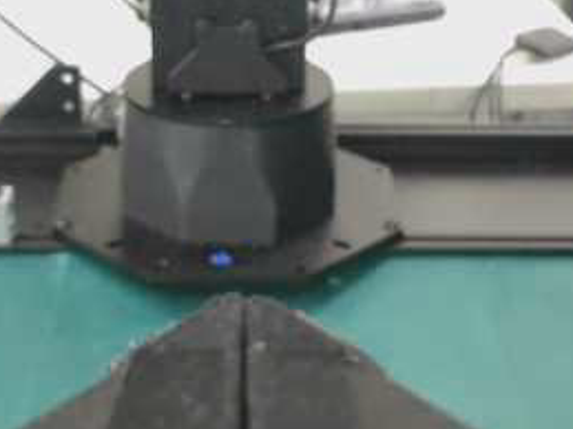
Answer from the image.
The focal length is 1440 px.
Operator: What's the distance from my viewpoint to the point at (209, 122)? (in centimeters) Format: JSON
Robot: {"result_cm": 75.2}
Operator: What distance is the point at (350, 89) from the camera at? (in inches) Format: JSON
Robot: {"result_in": 42.1}
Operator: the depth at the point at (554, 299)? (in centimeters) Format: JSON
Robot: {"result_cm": 78.0}
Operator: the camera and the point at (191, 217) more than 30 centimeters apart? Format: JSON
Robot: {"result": true}
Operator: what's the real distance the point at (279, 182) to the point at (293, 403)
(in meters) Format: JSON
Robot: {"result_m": 0.657}
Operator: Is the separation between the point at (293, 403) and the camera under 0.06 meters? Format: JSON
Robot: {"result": false}
